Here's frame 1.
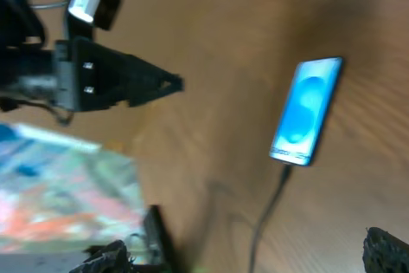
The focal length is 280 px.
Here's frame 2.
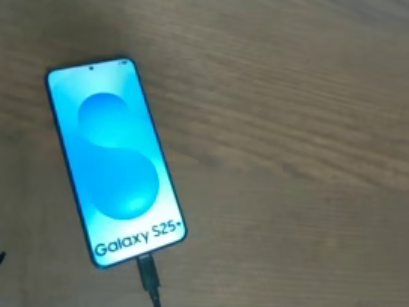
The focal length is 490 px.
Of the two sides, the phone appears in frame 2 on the left.
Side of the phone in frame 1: right.
